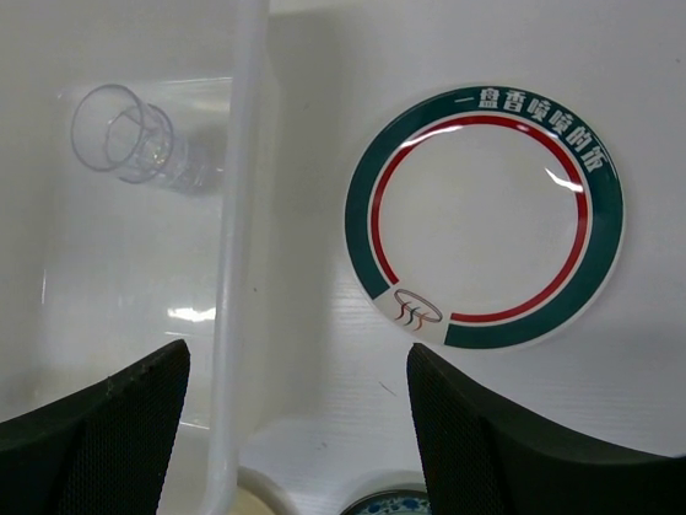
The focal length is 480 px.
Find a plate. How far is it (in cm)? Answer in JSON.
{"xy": [485, 204], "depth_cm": 36.8}
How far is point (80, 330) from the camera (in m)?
0.47
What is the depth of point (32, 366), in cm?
48.2
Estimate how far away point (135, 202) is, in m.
0.46
